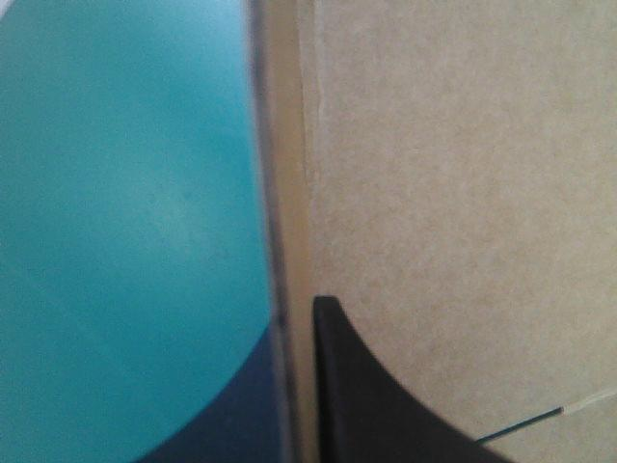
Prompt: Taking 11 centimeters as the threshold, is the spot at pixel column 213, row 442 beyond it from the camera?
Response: no

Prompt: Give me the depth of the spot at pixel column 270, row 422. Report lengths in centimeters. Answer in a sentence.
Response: The depth of the spot at pixel column 270, row 422 is 6.8 centimeters.

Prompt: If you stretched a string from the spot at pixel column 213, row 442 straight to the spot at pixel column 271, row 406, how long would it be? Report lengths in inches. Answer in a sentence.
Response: The straight-line distance between the spot at pixel column 213, row 442 and the spot at pixel column 271, row 406 is 0.5 inches.

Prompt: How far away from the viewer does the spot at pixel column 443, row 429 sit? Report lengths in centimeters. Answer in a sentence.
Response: In camera coordinates, the spot at pixel column 443, row 429 has a depth of 6.5 centimeters.

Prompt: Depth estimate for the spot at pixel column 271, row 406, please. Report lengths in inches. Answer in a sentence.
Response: Along the camera's viewing axis, the spot at pixel column 271, row 406 is 2.9 inches out.

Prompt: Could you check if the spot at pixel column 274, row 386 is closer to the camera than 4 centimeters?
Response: no

